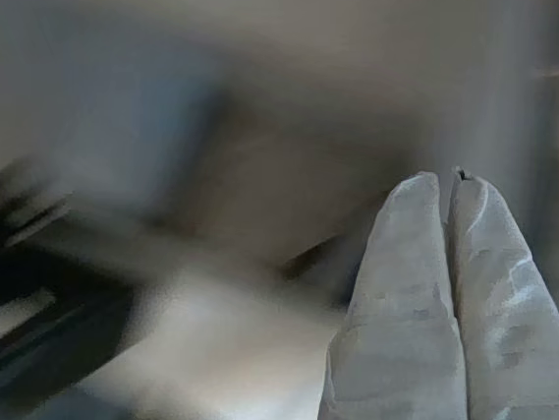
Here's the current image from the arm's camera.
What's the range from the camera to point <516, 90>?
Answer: Along the camera's viewing axis, point <516, 90> is 48.1 centimetres out.
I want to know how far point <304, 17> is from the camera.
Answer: Along the camera's viewing axis, point <304, 17> is 57.4 centimetres out.
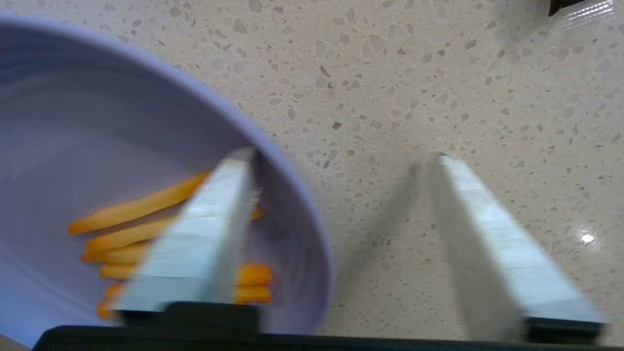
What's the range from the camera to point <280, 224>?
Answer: Along the camera's viewing axis, point <280, 224> is 14.2 centimetres out.
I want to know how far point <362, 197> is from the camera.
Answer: Along the camera's viewing axis, point <362, 197> is 14.1 centimetres out.
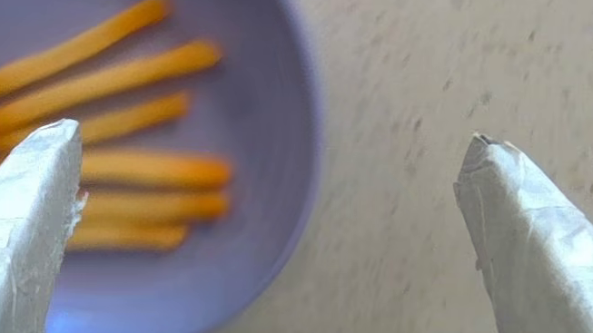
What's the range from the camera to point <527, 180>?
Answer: Along the camera's viewing axis, point <527, 180> is 11.0 centimetres out.
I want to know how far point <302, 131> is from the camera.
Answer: Along the camera's viewing axis, point <302, 131> is 18.9 centimetres out.
